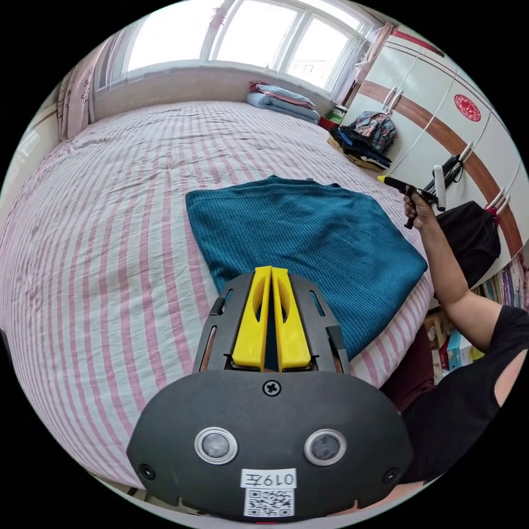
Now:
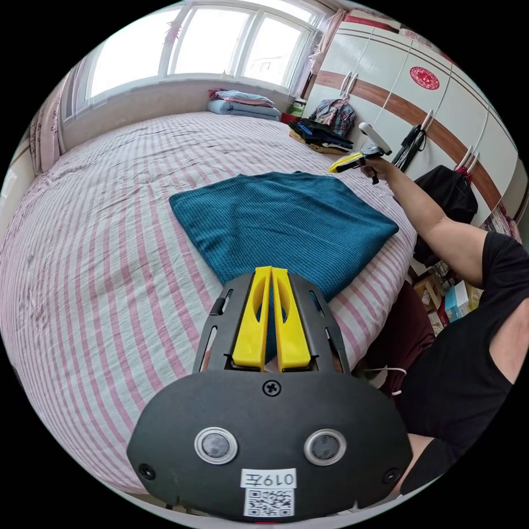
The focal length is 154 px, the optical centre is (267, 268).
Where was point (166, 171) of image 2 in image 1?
[189, 159]
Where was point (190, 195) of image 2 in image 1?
[211, 196]
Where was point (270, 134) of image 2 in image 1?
[308, 137]
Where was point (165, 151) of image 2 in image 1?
[194, 136]
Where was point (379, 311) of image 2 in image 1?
[393, 363]
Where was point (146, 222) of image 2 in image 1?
[156, 217]
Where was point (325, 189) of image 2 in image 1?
[362, 210]
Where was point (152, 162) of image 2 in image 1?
[178, 146]
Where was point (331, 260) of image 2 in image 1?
[361, 305]
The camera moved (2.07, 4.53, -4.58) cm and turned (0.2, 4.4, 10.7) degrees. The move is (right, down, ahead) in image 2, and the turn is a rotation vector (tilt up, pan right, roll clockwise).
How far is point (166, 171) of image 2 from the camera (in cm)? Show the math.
In image 1: (189, 159)
Lens distortion: too large to triangulate
Depth by eye ≈ 36.6 cm
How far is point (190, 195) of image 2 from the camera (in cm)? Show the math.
In image 1: (211, 196)
Lens distortion: too large to triangulate
Depth by eye ≈ 29.4 cm
